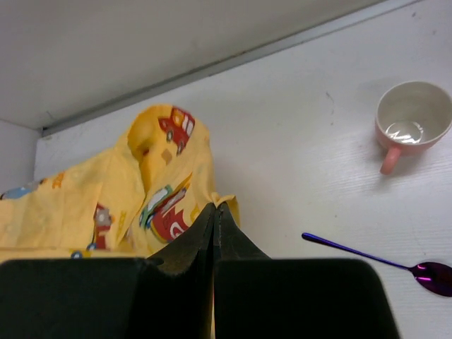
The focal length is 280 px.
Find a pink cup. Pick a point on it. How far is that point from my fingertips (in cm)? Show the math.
Where the fingertips would meet: pixel (217, 207), depth: about 14.9 cm
Pink cup: pixel (413, 119), depth: about 40.4 cm
Ahead = object depth - fingertip depth = 40.4 - 14.9 = 25.5 cm
Right of the fingertips: about 27.8 cm
Down from the fingertips: about -9.5 cm
Total distance = sqrt(ahead^2 + right^2 + down^2) = sqrt(25.5^2 + 27.8^2 + (-9.5)^2) = 38.9 cm
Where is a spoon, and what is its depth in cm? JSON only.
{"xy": [433, 275], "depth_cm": 36.9}
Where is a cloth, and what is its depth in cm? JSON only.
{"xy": [126, 201], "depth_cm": 40.0}
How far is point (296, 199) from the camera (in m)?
0.470
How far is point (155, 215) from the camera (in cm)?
31.1
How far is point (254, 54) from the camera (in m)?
0.569
